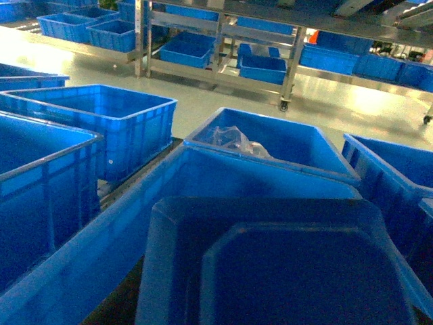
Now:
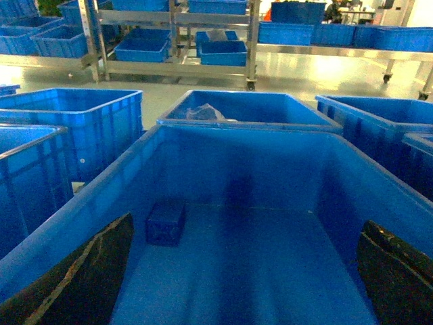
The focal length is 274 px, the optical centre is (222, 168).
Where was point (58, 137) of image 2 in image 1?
[93, 144]
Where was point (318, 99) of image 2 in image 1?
[346, 138]
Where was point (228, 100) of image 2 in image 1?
[256, 122]
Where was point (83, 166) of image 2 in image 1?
[110, 166]
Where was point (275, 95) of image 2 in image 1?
[304, 126]
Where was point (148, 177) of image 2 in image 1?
[166, 196]
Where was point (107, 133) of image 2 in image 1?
[138, 139]
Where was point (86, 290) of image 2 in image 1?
on the gripper
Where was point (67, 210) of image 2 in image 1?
[91, 232]
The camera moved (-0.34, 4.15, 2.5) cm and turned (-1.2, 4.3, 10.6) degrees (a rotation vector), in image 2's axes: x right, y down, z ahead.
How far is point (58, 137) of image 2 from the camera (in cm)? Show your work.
Match in image 1: (93, 144)
Lens distortion: small
Without the rotation = (93, 144) rotated by (1.2, -4.3, -10.6) degrees = (64, 164)
Parallax in y = 164 - 137 = 27 px
Pixels from centre = 164 - 168 = -4 px
Depth = (focal length * move down - pixels from centre * move ahead) / parallax = (274 * 4.15 - (-4) * 2.5) / 27 = (1137.1 - (-10)) / 27 = 1147.1 / 27 = 42.5 cm
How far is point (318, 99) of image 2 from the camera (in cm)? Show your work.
Match in image 1: (346, 138)
Lens distortion: small
Without the rotation = (346, 138) rotated by (1.2, -4.3, -10.6) degrees = (315, 113)
Parallax in y = 113 - 99 = 14 px
Pixels from centre = 113 - 168 = -55 px
Depth = (focal length * move down - pixels from centre * move ahead) / parallax = (274 * 4.15 - (-55) * 2.5) / 14 = (1137.1 - (-137.5)) / 14 = 1274.6 / 14 = 91.0 cm
